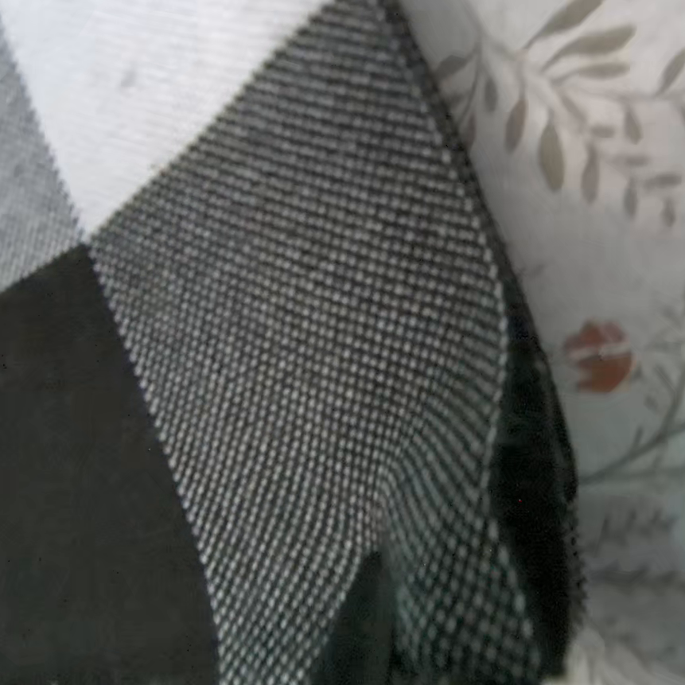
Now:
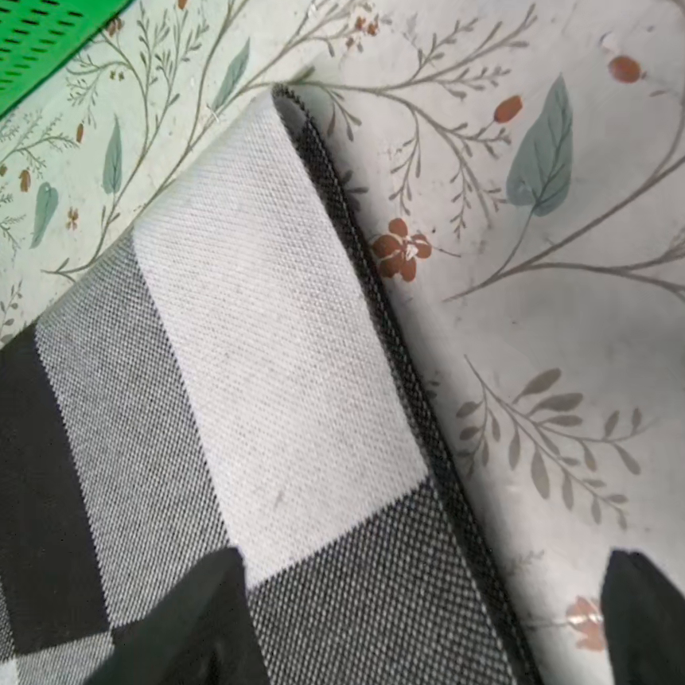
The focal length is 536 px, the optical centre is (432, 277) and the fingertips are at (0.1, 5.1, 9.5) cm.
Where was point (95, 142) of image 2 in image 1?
out of view
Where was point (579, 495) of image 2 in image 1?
[607, 181]
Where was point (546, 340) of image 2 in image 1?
out of view
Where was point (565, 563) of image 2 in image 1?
[572, 280]
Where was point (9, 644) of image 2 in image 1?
out of view
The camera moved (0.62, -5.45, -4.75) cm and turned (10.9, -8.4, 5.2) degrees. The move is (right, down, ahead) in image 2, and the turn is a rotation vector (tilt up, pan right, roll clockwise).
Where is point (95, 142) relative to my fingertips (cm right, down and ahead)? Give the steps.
Match in image 1: out of view, so can't triangulate
Depth by eye ≈ 25.7 cm
Right of the camera ≈ -16.2 cm
Down from the camera ≈ -6.1 cm
From the fingertips = (right, down, depth) - fingertips = (-16.2, -6.1, 25.7) - (0.1, 5.1, 9.5) = (-16.3, -11.2, 16.2) cm
If I closed now, would that point be between the fingertips? no
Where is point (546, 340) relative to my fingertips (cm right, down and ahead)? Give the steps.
Match in image 1: out of view, so can't triangulate
Depth by eye ≈ 14.5 cm
Right of the camera = (x - centre x) * depth / focal length = (546 - 432) * 14.5 / 536 = 3.1 cm
Down from the camera = (y - centre y) * depth / focal length = (340 - 277) * 14.5 / 536 = 1.7 cm
From the fingertips = (right, down, depth) - fingertips = (3.1, 1.7, 14.5) - (0.1, 5.1, 9.5) = (3.0, -3.4, 5.0) cm
If I closed now, would that point be between the fingertips? no
